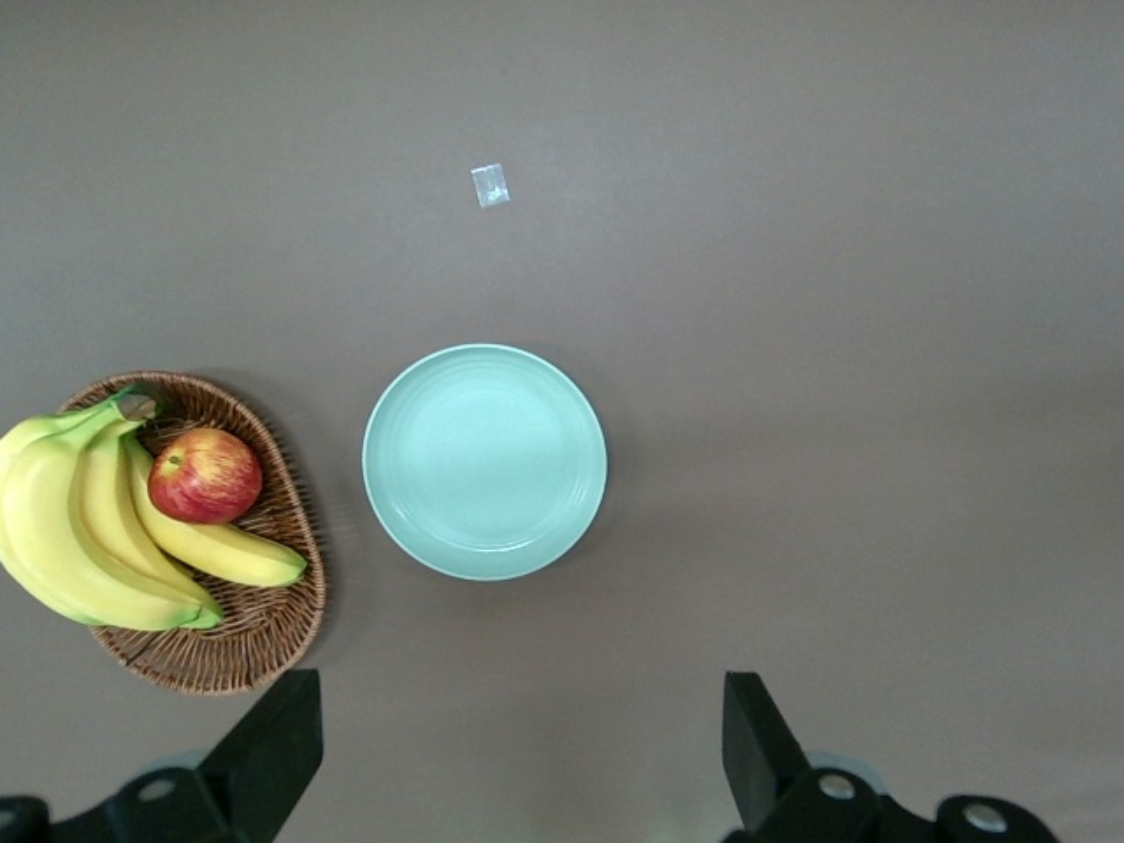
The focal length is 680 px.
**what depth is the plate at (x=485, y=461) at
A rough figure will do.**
57 centimetres

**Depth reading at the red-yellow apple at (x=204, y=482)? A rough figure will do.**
50 centimetres

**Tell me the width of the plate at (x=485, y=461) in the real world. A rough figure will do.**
20 centimetres

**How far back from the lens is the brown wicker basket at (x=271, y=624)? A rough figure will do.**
59 centimetres

